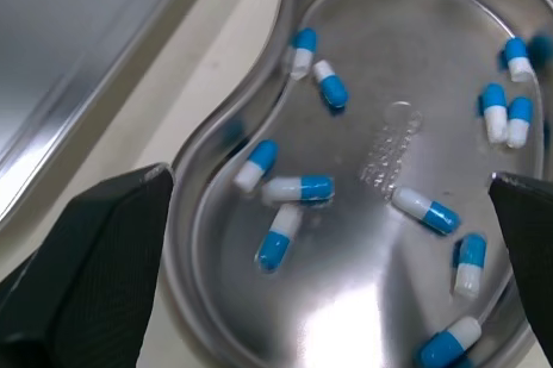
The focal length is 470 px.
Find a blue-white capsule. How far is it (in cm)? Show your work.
Position in the image: (430, 213)
Edges: (394, 192), (456, 228)
Apparent size = sqrt((456 - 394)**2 + (228 - 192)**2) = 72 px
Physical size ~ 2.3 cm
Depth = focal length * physical size / apparent size = 470 * 2.3 / 72 = 15.0 cm
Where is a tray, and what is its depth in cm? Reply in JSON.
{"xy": [414, 8], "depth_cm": 19.4}
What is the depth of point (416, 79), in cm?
18.0
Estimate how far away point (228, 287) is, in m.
0.140
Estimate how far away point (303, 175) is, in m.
0.159
